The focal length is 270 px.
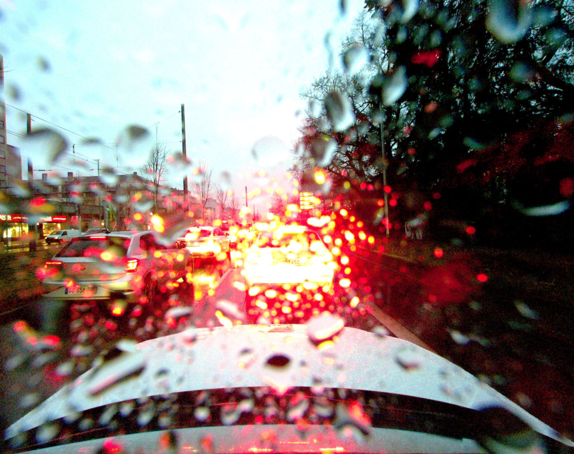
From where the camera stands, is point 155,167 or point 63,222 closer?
point 155,167

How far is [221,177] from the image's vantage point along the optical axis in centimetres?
3377

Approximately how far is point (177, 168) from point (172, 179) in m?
0.69

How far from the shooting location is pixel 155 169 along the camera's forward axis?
13407mm

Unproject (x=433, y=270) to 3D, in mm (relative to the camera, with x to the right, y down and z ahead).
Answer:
(4085, 1182, 7981)

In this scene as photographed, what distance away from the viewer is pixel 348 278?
4930 mm

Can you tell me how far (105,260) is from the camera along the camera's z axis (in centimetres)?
433

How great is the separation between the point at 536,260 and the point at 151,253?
273 inches

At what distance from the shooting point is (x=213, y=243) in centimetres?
1064

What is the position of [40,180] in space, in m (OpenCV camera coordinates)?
(-28.37, -5.30, 29.15)

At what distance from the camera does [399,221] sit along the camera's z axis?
14.4 metres

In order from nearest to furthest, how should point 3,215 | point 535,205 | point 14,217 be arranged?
point 535,205 → point 14,217 → point 3,215

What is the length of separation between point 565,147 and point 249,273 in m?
6.92

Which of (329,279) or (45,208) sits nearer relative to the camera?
(329,279)

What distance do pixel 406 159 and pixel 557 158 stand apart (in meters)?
5.42

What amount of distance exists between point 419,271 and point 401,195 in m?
5.95

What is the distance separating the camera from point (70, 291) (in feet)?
13.8

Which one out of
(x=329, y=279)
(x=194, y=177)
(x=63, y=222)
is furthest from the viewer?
(x=63, y=222)

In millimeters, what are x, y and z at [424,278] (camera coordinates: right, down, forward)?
(3387, 1252, 7068)

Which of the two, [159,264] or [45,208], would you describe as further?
[45,208]

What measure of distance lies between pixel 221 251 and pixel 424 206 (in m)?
9.77

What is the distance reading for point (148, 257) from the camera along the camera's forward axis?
4.95m

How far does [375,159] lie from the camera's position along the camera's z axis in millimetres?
14666
